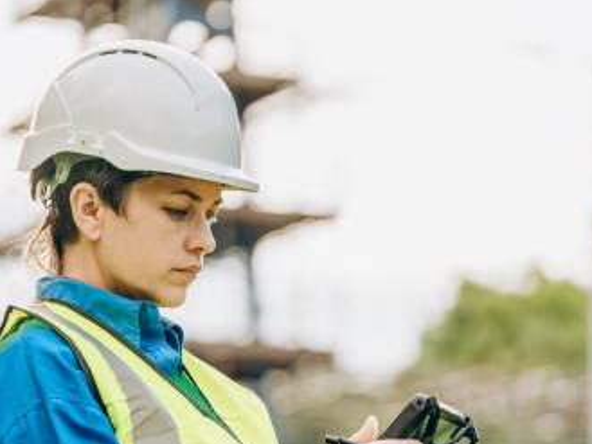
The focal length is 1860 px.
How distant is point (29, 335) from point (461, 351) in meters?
75.3

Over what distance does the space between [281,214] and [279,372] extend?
3.86 meters

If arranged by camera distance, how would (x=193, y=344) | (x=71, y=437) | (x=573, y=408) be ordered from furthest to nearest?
(x=573, y=408) → (x=193, y=344) → (x=71, y=437)

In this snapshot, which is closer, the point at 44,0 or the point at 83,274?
the point at 83,274

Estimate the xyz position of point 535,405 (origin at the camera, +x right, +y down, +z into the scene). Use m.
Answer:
(6.00, 4.60, 46.25)

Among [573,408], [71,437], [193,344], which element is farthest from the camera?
[573,408]

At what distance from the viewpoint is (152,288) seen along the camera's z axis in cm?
328

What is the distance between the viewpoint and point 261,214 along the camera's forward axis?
3464 cm

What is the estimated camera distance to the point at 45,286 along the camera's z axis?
3.31m

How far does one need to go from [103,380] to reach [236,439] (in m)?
0.31

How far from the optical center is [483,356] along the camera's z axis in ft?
249

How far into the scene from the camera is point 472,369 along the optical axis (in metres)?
51.9

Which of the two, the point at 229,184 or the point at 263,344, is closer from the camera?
the point at 229,184

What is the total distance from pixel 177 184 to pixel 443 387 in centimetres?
4342

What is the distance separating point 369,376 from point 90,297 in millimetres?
39695

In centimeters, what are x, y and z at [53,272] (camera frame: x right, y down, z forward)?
(-44, 9, 339)

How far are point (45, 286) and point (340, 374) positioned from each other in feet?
130

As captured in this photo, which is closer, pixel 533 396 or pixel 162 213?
pixel 162 213

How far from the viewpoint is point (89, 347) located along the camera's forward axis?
122 inches

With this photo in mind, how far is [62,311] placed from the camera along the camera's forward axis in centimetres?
321

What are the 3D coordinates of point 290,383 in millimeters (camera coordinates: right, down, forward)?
(-128, 3808, 43559)

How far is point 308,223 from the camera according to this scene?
34.9 meters

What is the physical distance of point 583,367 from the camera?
6221 centimetres
